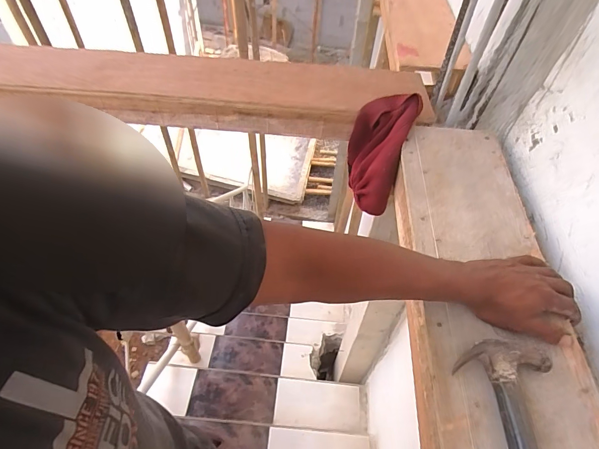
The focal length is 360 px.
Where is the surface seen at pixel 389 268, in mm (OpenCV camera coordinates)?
(91, 44, 360)

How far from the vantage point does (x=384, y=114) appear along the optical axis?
0.693 metres

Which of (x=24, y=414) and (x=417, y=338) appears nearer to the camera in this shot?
(x=24, y=414)

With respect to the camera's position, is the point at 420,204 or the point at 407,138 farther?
the point at 407,138

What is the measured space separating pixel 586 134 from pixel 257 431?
141.4 centimetres

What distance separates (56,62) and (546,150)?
933mm

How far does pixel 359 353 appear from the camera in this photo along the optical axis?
5.339ft

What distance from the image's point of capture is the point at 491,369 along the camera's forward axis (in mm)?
380

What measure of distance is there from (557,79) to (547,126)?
75mm

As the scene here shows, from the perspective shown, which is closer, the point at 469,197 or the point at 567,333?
the point at 567,333

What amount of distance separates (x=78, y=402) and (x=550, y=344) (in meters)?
0.459

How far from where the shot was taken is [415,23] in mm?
1035

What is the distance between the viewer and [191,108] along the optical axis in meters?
0.690

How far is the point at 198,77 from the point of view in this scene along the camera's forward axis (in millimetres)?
733

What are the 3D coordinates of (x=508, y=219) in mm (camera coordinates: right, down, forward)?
(318, -7, 541)

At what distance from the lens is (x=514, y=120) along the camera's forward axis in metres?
0.690

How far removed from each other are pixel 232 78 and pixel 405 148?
38.2 centimetres

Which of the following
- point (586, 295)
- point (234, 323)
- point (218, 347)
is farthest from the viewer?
point (234, 323)

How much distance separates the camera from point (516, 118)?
2.254ft

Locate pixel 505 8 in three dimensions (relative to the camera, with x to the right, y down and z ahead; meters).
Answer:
(0.445, -0.468, 0.772)

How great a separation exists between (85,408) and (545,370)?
0.432 meters

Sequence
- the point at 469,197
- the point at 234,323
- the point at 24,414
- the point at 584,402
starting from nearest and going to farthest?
the point at 24,414 → the point at 584,402 → the point at 469,197 → the point at 234,323

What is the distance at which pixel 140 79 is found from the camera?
704 millimetres
